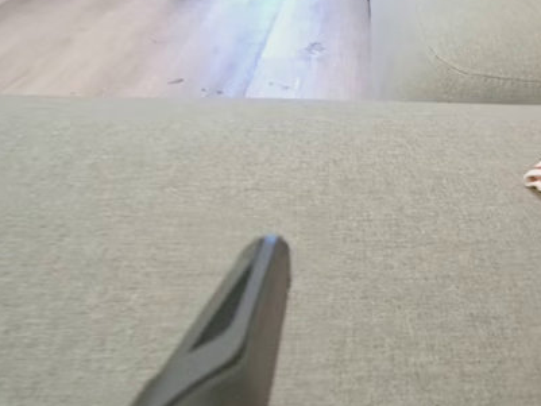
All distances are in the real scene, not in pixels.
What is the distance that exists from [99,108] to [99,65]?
3.761 feet

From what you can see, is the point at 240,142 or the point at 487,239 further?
the point at 240,142

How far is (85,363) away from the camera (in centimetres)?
21.9

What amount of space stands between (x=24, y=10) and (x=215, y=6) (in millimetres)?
474

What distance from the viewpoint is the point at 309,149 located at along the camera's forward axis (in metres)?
0.337

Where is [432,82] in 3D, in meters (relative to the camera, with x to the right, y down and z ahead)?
(0.148, -0.112, 0.594)

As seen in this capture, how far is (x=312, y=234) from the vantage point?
26.7 cm

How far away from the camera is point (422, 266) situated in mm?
244

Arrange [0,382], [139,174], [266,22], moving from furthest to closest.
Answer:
[266,22], [139,174], [0,382]

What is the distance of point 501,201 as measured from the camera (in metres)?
0.279

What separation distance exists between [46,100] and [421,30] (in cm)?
39.4

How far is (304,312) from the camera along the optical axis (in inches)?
8.99

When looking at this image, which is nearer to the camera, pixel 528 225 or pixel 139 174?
pixel 528 225

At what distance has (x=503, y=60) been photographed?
565 mm

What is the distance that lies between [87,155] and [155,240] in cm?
9.2

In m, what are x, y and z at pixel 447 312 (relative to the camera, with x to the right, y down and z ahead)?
(0.061, 0.038, 0.221)

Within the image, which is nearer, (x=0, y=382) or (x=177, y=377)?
(x=177, y=377)

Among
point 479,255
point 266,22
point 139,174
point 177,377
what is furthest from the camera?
point 266,22

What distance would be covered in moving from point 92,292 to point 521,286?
152 millimetres

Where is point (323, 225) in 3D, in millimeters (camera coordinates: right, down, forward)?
(22, 9, 271)

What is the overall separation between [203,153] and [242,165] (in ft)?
0.082

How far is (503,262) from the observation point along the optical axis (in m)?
0.241

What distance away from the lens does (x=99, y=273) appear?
10.12 inches
